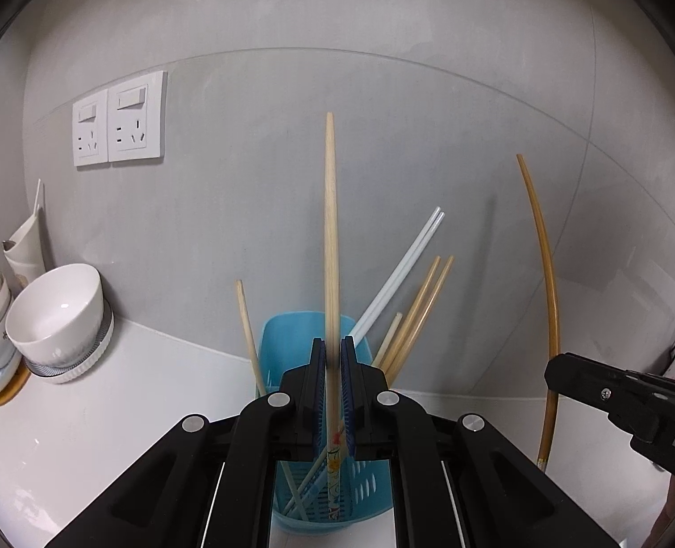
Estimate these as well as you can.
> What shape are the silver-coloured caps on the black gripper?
Round
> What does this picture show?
A black gripper holds a wooden chopstick over a blue holder with other chopsticks in it, on a white counter with bowls to the left and a grey wall behind.
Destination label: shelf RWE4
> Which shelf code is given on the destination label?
RWE4
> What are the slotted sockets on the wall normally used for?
Plugging in electrical appliances
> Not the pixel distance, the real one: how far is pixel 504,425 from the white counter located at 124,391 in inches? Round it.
19
